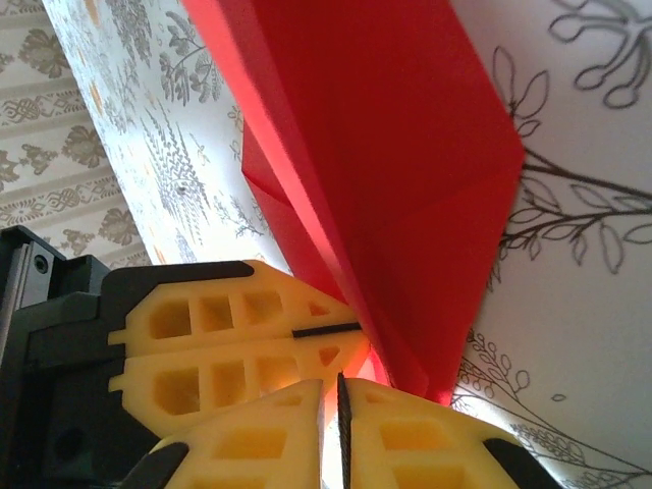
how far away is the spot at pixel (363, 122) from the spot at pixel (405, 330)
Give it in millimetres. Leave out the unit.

46

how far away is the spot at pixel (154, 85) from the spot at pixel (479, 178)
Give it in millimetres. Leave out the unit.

211

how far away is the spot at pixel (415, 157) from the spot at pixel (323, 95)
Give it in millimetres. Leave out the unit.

19

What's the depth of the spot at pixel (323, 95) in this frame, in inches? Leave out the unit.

2.7

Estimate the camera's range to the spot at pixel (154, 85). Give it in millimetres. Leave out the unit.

218

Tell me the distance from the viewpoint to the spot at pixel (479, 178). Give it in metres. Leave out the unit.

0.064

